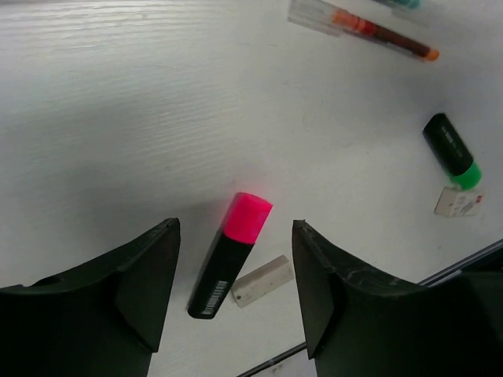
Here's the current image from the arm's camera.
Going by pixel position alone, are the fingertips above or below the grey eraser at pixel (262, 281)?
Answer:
above
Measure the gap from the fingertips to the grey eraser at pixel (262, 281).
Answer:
0.121m
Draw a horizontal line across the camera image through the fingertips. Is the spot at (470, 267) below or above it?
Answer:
below
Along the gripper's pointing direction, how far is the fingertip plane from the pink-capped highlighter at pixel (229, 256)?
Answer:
0.024m
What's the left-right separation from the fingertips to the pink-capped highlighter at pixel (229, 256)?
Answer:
left: 0.006m
